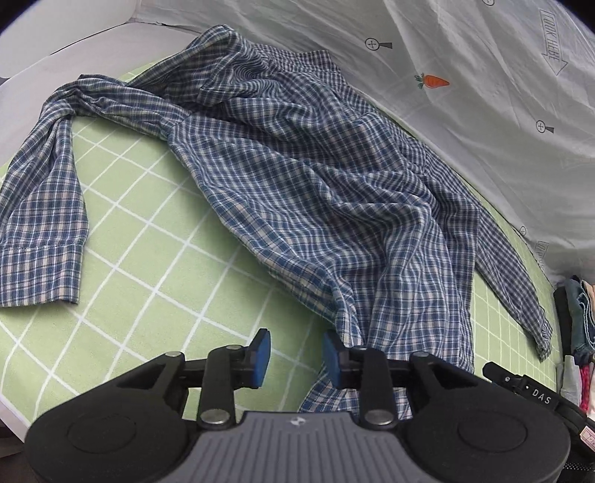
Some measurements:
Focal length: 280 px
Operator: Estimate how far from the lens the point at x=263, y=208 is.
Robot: 246 mm
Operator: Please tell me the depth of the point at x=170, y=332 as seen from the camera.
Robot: 181 mm
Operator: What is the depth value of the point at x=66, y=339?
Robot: 144 mm
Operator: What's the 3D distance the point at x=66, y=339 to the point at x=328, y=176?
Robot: 271 mm
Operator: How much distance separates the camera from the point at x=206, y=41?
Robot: 197 mm
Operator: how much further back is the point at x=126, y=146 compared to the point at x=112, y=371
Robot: 77 mm
